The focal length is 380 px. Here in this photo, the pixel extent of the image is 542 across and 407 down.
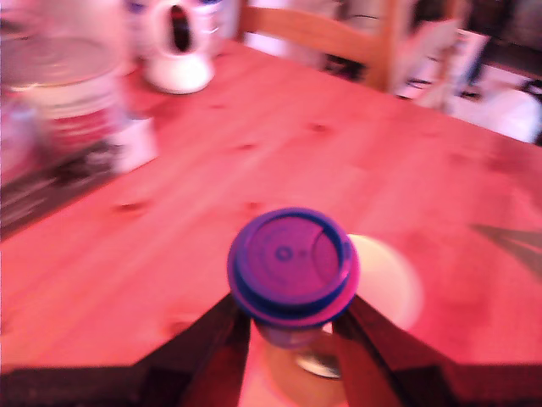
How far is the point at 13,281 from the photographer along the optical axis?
32.0cm

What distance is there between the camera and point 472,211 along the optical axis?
427mm

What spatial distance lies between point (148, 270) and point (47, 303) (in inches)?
3.15

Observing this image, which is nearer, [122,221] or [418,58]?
[122,221]

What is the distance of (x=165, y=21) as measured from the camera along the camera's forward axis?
492 mm

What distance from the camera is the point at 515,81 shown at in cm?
248.8

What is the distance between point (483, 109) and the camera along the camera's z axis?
7.156 ft

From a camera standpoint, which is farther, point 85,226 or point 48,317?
point 85,226

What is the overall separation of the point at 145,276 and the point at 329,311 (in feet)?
0.903

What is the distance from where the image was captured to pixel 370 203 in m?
0.424

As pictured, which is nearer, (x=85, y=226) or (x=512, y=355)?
(x=512, y=355)

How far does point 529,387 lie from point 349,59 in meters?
0.792

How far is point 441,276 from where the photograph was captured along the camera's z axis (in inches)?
14.17

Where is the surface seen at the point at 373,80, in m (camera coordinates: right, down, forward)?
(0.192, -0.243, 0.739)

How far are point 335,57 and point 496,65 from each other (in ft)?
7.880

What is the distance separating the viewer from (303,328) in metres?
0.092

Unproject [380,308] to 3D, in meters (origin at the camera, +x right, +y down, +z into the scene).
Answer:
(0.073, 0.069, 0.262)

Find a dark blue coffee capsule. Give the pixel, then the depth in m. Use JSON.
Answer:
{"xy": [290, 265], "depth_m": 0.094}
